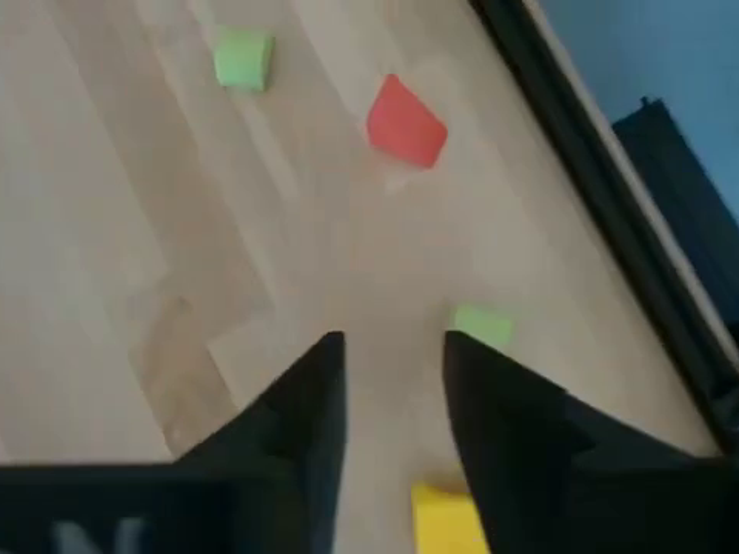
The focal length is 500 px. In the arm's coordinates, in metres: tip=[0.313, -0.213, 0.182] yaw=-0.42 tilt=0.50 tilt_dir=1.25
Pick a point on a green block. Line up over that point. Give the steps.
Green block: pixel (242, 59)
Spot straight below the gripper: (382, 350)
Offset right in the image: about -0.085 m
Offset up in the image: about 0.178 m
Image right, in the arm's axes = (cos(yaw), sin(yaw)) = (cos(-0.42), sin(-0.42)) = (0.913, -0.408)
Image up, in the arm's axes = (-sin(yaw), cos(yaw)) = (0.408, 0.913)
Move = offset right * image right + offset up * image up = -0.085 * (0.913, -0.408) + 0.178 * (0.408, 0.913) = (-0.005, 0.197) m
Goal = tip + move = (0.313, -0.213) + (-0.005, 0.197) = (0.308, -0.016) m
Distance to move = sqrt((-0.005)^2 + 0.197^2) = 0.197 m
Lined up before the move (within 0.02 m)? 0.197 >= 0.02, so no
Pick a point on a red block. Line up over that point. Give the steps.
Red block: pixel (405, 130)
Spot straight below the gripper: (382, 350)
Offset right in the image: about 0.015 m
Offset up in the image: about 0.135 m
Image right, in the arm's axes = (cos(yaw), sin(yaw)) = (cos(-0.42), sin(-0.42)) = (0.913, -0.408)
Image up, in the arm's axes = (-sin(yaw), cos(yaw)) = (0.408, 0.913)
Move = offset right * image right + offset up * image up = 0.015 * (0.913, -0.408) + 0.135 * (0.408, 0.913) = (0.069, 0.117) m
Goal = tip + move = (0.313, -0.213) + (0.069, 0.117) = (0.382, -0.096) m
Distance to move = sqrt(0.069^2 + 0.117^2) = 0.136 m
Lined up before the move (within 0.02 m)? 0.136 >= 0.02, so no
